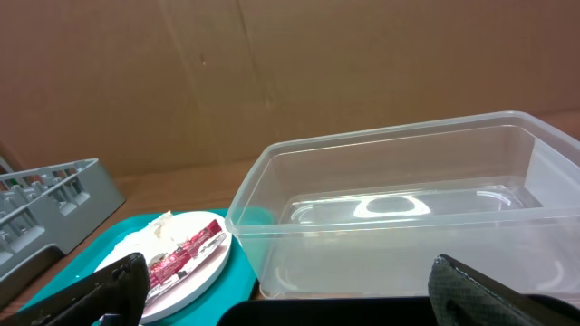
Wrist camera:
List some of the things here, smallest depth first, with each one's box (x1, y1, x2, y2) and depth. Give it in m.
white plate: [96, 211, 232, 323]; 0.334 m
teal tray: [26, 209, 256, 326]; 0.339 m
red snack wrapper: [149, 220, 222, 289]; 0.350 m
clear plastic container: [226, 112, 580, 303]; 0.399 m
gray dish rack: [0, 158, 124, 306]; 0.467 m

